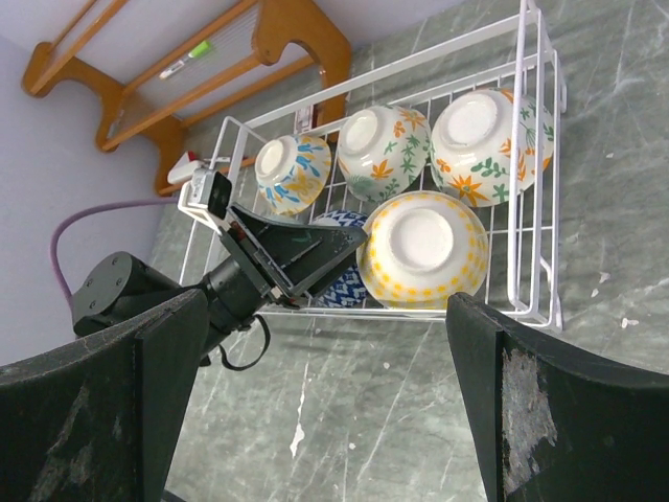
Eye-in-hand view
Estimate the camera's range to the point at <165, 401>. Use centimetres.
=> about 11.0 cm
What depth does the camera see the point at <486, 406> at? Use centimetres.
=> about 11.1 cm
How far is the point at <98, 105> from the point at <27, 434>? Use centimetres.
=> about 95.5 cm
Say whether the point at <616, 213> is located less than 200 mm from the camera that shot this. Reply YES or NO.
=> NO
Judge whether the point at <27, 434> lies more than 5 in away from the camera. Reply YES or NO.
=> NO
